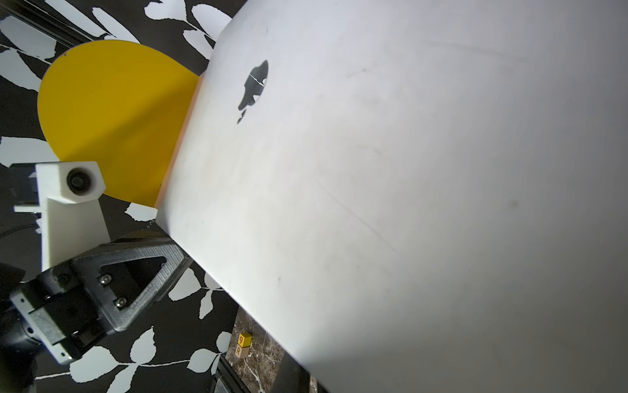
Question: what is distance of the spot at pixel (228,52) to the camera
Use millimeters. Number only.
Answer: 222

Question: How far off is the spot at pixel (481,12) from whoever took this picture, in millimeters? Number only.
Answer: 55

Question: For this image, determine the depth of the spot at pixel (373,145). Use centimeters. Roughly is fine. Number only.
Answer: 7

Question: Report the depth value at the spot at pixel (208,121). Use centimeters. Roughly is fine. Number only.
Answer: 21

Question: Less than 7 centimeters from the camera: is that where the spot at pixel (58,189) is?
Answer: no

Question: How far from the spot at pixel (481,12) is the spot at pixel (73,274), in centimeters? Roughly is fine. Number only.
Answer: 25

